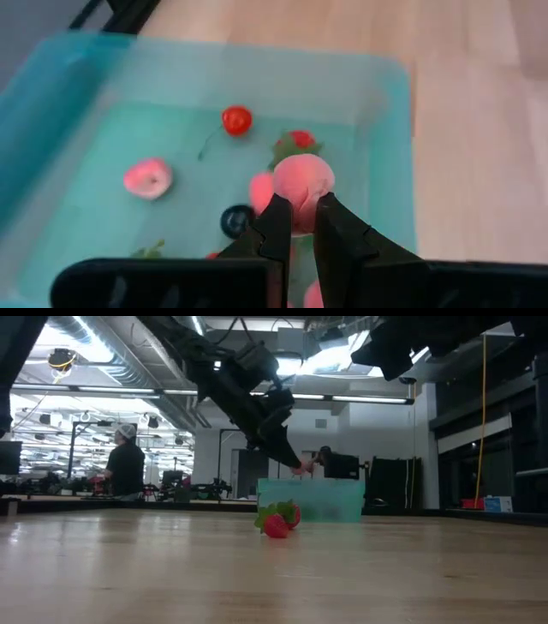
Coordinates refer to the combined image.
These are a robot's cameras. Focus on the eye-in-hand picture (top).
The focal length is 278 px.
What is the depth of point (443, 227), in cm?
19.5
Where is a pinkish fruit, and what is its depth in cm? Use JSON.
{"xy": [303, 181], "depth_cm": 9.9}
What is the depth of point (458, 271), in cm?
3.5
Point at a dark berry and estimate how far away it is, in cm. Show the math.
Pixel: (234, 221)
Edge pixels: (223, 233), (248, 205)
Span in the image = √((248 - 223)² + (233 - 205)²) = 38 px
True span ≈ 2.5 cm
Distance from the camera = focal length · true span / span in the image = 278 · 2.5 / 38 = 18.3 cm
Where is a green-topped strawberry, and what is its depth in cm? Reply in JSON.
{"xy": [298, 138], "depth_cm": 19.8}
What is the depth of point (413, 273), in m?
0.04
